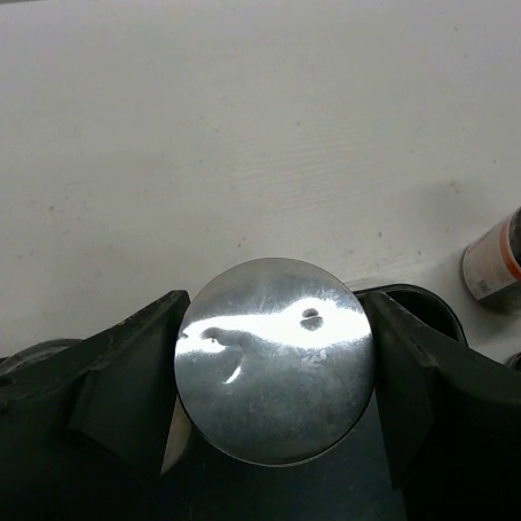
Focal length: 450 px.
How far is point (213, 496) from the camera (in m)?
0.261
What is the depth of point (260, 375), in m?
0.124
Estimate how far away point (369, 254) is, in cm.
32.4
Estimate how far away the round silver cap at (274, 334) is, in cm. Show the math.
Actual span ≈ 5.8 cm
Opposite edges: (274, 259), (274, 465)
Span in pixels = 465 - 259 = 206 px
Depth = focal length · actual span / span in pixels = 450 · 5.8 / 206 = 12.7 cm
